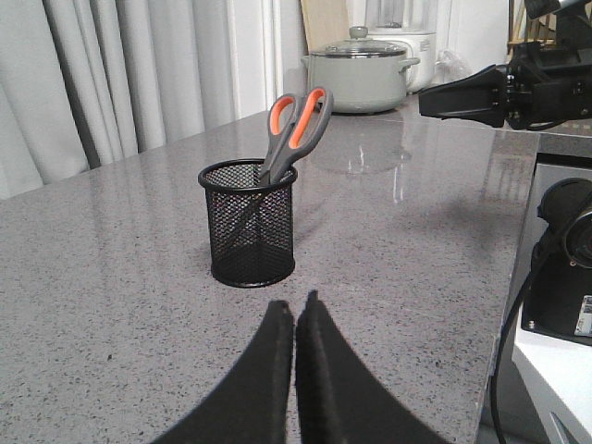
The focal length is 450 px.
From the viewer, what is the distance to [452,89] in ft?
1.321

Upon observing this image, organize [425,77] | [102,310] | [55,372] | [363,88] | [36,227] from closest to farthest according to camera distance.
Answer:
[55,372] → [102,310] → [36,227] → [363,88] → [425,77]

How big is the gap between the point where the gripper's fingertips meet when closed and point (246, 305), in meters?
0.281

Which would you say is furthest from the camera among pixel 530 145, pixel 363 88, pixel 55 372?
pixel 363 88

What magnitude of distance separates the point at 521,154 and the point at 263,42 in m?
0.622

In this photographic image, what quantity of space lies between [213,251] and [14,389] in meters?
0.180

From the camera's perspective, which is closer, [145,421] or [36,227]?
[145,421]

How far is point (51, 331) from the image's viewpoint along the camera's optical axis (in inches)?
14.27

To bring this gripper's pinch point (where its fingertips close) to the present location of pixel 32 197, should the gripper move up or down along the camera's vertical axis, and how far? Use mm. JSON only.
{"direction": "up", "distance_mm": 41}

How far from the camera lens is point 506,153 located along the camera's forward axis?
78.7 cm

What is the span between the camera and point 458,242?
48.9cm

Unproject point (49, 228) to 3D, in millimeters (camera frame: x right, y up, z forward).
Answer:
(-290, -28, 540)

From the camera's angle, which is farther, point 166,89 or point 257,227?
point 166,89

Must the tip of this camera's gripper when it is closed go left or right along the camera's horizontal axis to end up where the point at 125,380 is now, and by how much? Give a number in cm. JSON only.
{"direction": "left", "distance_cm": 11.6}

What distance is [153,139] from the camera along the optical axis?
86.9 centimetres

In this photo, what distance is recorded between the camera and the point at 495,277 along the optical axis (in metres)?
0.425

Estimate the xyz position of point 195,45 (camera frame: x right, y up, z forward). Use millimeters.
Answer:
(-201, 314, 911)

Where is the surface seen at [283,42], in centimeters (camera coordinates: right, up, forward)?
(-3.3, 41.0, 116.0)

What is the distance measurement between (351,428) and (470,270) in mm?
407

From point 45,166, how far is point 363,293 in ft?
1.846

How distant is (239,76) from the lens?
1.038 meters

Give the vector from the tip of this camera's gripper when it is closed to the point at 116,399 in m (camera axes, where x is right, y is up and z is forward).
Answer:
(-0.117, -0.093, 0.182)

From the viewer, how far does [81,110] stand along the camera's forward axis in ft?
2.439

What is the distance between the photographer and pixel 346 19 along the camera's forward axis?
4.282ft

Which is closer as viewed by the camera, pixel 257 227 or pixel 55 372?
pixel 55 372

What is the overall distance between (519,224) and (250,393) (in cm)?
52.9

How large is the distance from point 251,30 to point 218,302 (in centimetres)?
79.6
